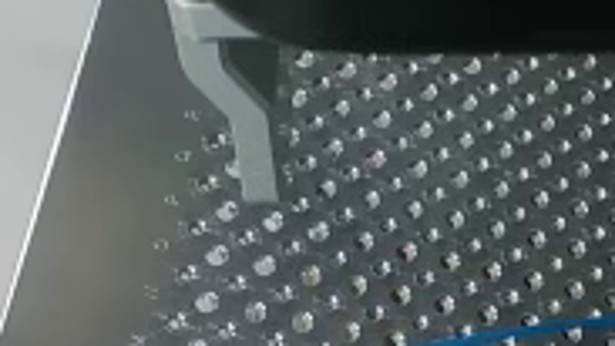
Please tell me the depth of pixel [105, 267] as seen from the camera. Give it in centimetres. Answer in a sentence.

Pixel [105, 267] lies at roughly 41.6 centimetres from the camera.

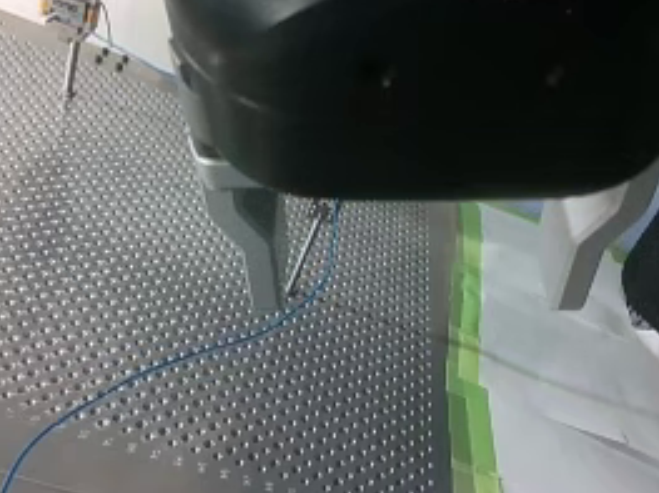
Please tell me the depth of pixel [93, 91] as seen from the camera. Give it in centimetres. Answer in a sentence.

Pixel [93, 91] lies at roughly 104.6 centimetres from the camera.

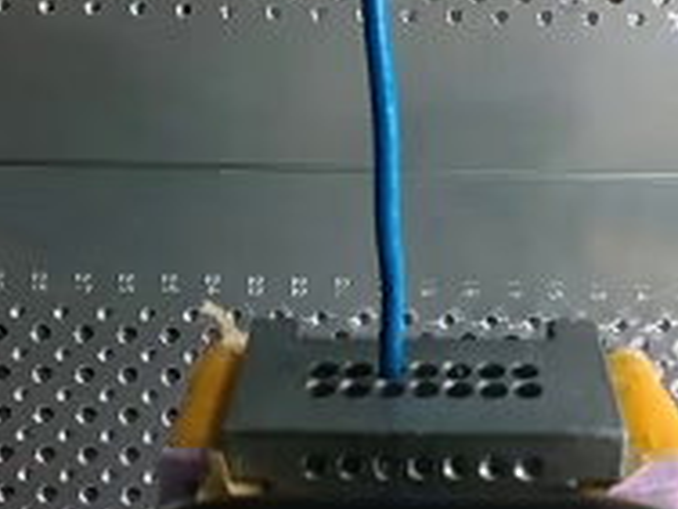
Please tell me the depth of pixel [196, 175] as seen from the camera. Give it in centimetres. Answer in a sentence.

Pixel [196, 175] lies at roughly 50.1 centimetres from the camera.

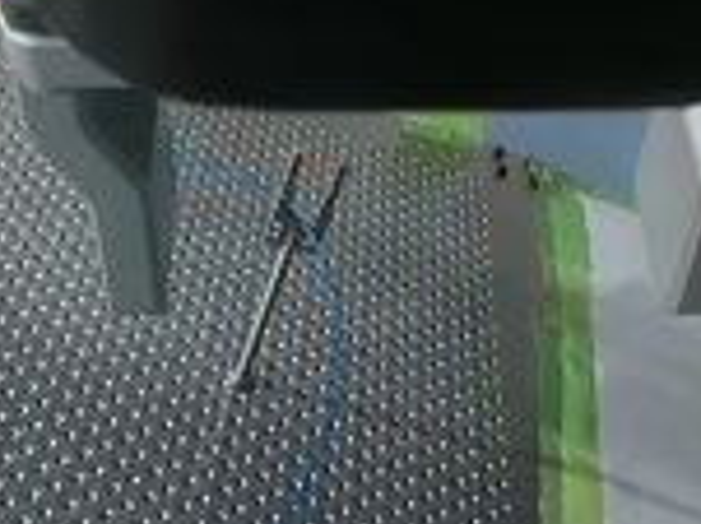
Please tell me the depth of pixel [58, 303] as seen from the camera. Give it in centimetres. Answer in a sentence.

Pixel [58, 303] lies at roughly 86.7 centimetres from the camera.

